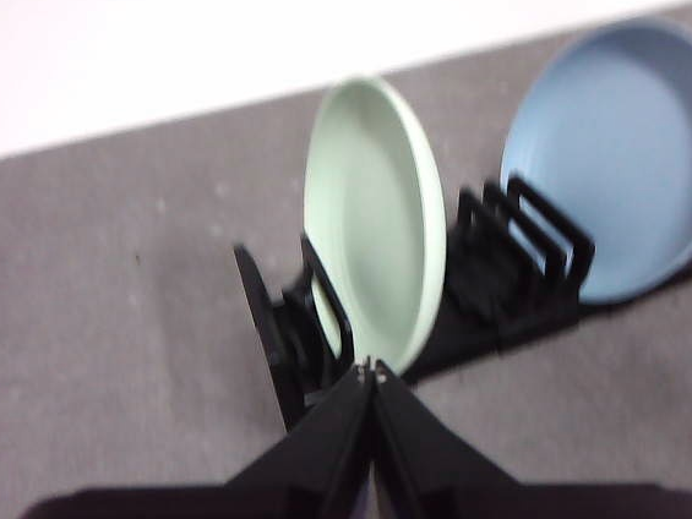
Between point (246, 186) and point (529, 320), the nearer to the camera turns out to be point (529, 320).
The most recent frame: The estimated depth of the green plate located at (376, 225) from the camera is 15.4 inches.
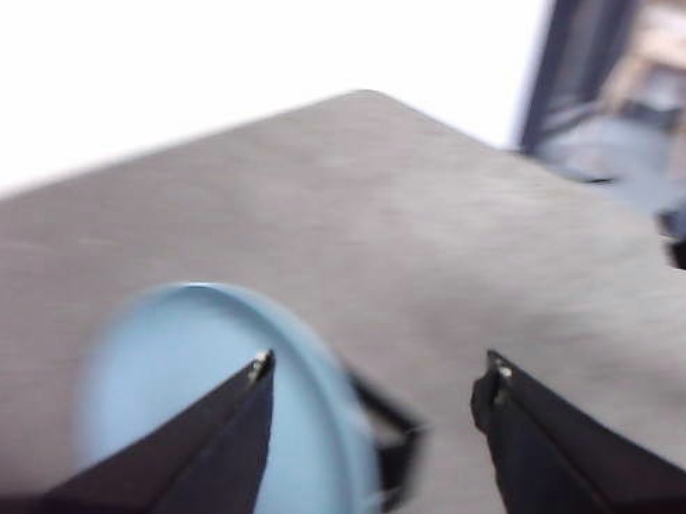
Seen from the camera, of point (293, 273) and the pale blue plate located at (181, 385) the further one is point (293, 273).
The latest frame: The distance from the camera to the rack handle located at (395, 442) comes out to 16.7 inches.
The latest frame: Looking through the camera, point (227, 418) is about 4.0 inches away.
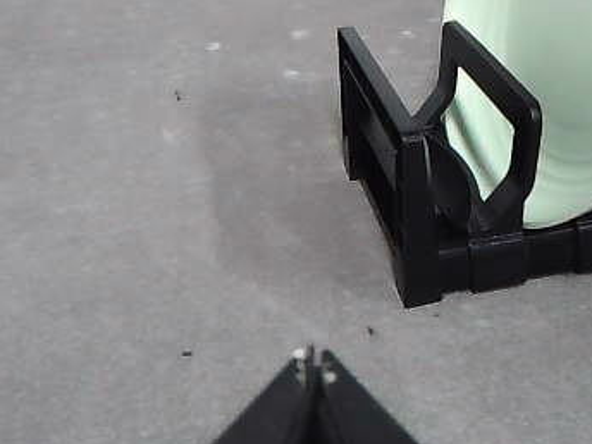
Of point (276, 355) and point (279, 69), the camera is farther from point (279, 69).
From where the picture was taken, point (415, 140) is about 11.1 inches away.
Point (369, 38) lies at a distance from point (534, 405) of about 13.9 inches.
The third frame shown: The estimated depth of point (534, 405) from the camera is 10.7 inches.
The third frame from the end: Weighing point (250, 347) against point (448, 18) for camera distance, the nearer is point (250, 347).
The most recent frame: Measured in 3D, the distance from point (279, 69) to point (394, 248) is 9.4 inches.
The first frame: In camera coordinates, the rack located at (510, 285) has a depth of 16.8 inches.
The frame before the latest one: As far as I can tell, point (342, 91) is 40.4 inches from the camera.
